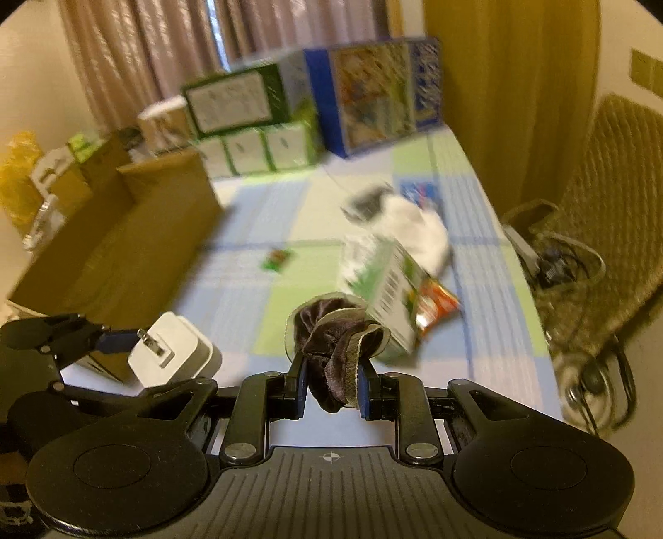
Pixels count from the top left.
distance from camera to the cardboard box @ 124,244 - 30 cm.
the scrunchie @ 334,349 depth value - 13 cm.
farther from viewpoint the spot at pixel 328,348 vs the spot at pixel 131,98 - The spot at pixel 131,98.
